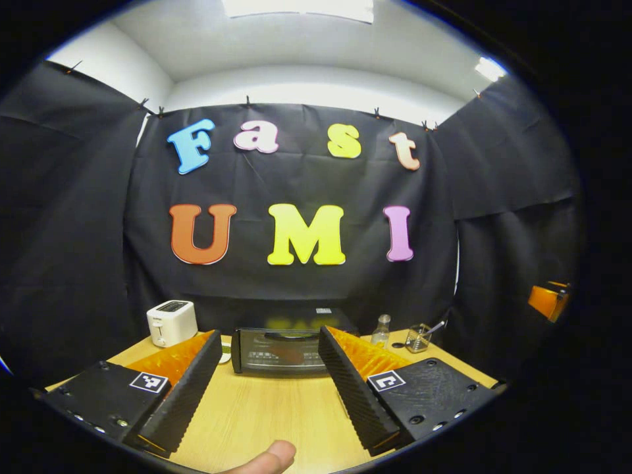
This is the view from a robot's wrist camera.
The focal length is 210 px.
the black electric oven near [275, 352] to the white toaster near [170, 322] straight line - 341 millimeters
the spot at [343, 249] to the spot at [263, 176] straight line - 512 millimeters
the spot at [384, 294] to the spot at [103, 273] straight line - 1201 millimeters
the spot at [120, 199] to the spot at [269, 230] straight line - 692 millimeters
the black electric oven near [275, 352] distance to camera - 452 millimeters
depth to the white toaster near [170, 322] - 476 millimeters
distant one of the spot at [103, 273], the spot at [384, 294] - The spot at [384, 294]
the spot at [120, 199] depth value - 590 millimeters
